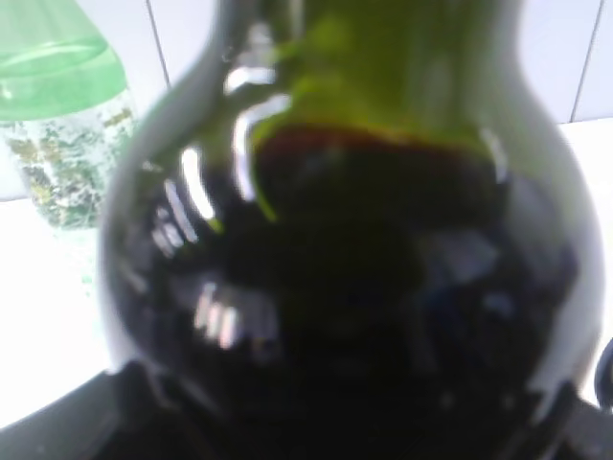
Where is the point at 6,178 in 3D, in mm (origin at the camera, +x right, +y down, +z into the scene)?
(-235, -29, 368)

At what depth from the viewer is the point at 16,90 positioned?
8.30 inches

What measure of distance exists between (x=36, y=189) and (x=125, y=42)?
0.649ft

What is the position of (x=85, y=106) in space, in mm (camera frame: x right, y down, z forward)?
(-107, -52, 226)

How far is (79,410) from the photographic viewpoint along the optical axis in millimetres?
73

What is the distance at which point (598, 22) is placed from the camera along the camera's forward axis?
1.516 ft

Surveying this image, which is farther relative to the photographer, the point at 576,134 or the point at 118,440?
the point at 576,134

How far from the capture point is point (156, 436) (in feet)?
0.276

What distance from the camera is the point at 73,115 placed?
0.729 ft

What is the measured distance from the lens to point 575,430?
6.8 cm

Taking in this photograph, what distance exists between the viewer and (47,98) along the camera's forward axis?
215 mm

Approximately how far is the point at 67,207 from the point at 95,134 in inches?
1.64

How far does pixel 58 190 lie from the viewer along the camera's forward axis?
0.779 feet

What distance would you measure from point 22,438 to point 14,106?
0.191 meters

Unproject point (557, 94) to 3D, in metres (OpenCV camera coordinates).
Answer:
(0.261, -0.128, 0.499)

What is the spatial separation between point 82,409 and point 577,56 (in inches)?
21.34

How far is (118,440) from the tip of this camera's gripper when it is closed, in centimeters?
6.0

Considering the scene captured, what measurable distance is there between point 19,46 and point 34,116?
0.033 metres

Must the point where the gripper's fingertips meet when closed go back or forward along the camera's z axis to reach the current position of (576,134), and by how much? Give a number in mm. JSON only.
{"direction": "forward", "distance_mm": 372}

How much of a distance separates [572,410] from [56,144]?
0.229 metres

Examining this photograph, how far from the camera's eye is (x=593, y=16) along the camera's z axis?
18.05 inches
